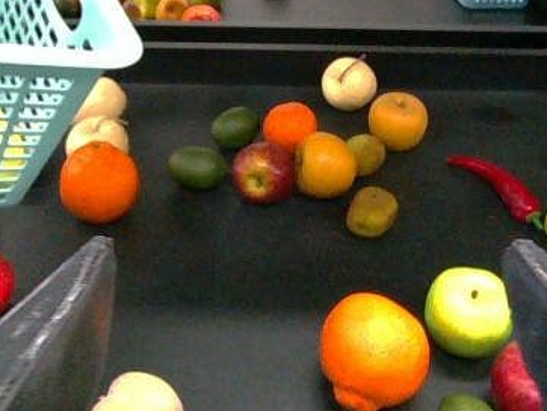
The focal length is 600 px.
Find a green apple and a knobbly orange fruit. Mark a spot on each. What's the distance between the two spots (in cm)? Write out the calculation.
Green apple: at (469, 309), depth ≈ 56.5 cm
Knobbly orange fruit: at (373, 346), depth ≈ 50.4 cm
Difference across the image ≈ 10.3 cm
Depth difference = 56.5 − 50.4 = 6.1 cm
Total distance = √(difference across the image² + depth difference²) = √(10.3² + 6.1²) = 12.0 cm
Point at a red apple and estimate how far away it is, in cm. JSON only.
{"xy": [516, 392], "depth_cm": 49.3}
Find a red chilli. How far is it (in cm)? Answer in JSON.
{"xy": [519, 198], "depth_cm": 75.5}
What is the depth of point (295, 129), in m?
0.839
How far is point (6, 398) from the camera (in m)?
0.071
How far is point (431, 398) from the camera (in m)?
0.545
